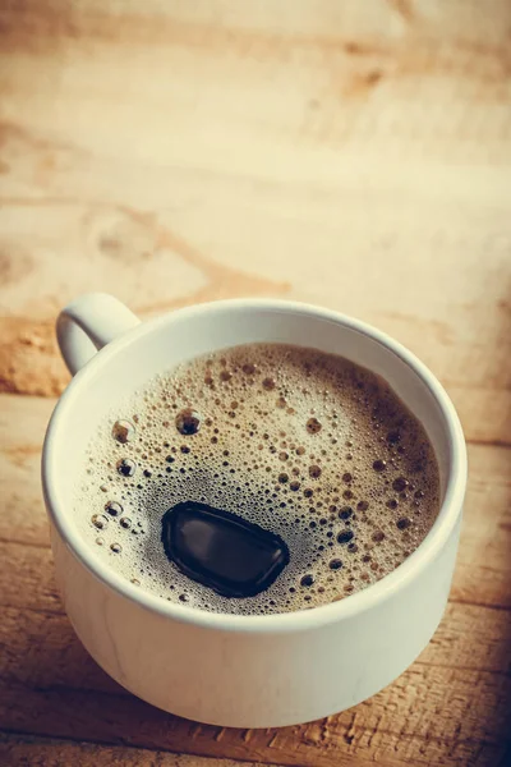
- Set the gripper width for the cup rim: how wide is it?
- 8.3 cm
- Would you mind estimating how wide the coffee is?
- 8.2 cm
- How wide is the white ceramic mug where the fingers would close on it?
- 8.7 cm
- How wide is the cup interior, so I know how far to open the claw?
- 8.1 cm
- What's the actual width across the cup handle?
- 1.2 cm
